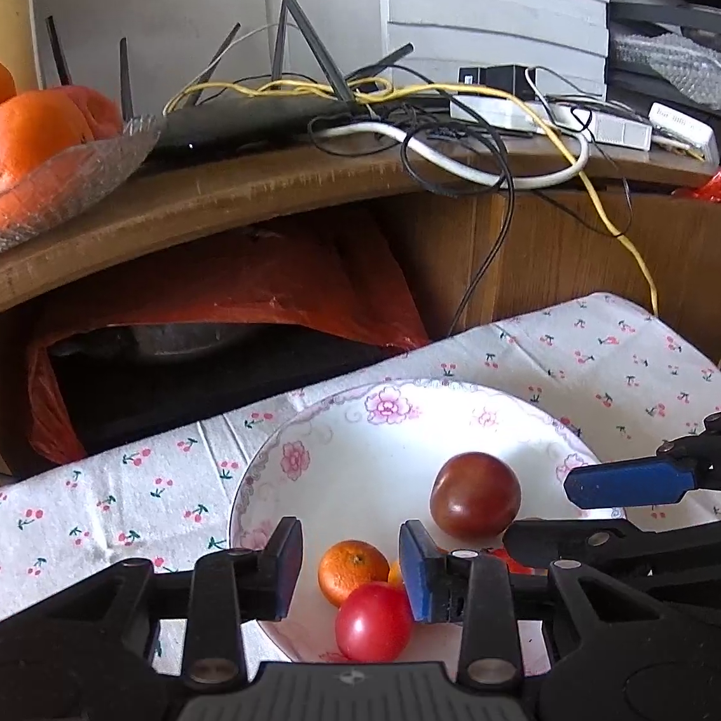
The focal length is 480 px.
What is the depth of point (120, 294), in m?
0.32
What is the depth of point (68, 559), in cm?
20.8
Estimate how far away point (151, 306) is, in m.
0.31
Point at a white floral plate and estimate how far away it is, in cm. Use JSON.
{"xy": [367, 449], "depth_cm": 25.1}
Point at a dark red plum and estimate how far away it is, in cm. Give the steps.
Position in the image: (475, 495)
Edge pixels: (461, 540), (490, 455)
Span in the image = √((490 − 461)² + (540 − 455)²) = 90 px
True span ≈ 4.0 cm
Depth = focal length × true span / span in the image = 480 × 4.0 / 90 = 21.3 cm
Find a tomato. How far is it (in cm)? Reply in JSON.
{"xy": [374, 621], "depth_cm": 15.3}
